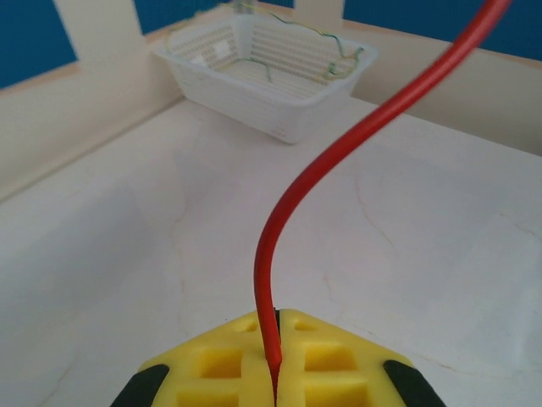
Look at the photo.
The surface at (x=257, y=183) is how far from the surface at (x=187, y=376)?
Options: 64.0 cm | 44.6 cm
44.6 cm

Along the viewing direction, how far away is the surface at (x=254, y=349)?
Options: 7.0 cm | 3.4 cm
7.0 cm

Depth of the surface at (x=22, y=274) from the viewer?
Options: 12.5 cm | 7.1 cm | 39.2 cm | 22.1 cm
39.2 cm

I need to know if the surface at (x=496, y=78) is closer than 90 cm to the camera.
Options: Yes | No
Yes

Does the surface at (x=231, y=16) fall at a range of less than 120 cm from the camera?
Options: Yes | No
Yes

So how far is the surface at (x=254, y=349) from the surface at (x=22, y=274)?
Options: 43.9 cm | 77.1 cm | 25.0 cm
43.9 cm

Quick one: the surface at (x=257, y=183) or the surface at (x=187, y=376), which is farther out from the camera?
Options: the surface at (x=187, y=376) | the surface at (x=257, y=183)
the surface at (x=257, y=183)

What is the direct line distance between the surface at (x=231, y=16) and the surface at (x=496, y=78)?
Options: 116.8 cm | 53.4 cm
53.4 cm

